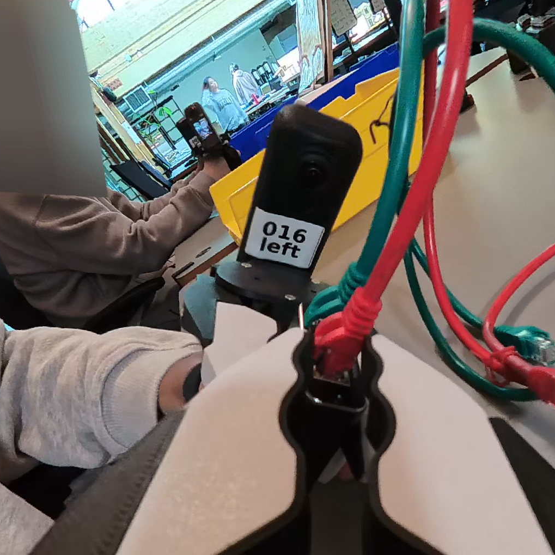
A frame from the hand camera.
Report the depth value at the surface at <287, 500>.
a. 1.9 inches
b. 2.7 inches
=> b. 2.7 inches
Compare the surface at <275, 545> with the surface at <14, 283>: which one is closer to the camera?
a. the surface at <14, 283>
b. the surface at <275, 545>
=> b. the surface at <275, 545>
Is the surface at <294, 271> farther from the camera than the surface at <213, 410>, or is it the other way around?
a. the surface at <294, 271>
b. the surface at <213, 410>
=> a. the surface at <294, 271>
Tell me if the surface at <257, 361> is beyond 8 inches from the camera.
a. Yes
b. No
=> b. No
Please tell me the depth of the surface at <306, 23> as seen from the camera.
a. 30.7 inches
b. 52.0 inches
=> b. 52.0 inches
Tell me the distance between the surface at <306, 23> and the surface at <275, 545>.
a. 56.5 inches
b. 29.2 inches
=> a. 56.5 inches
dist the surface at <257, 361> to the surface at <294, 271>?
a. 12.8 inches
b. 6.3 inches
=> b. 6.3 inches
